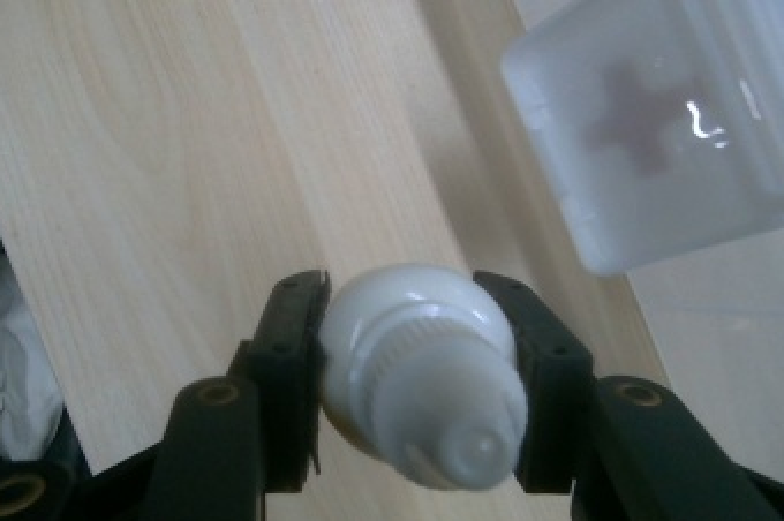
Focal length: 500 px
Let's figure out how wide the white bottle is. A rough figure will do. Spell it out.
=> Three centimetres.
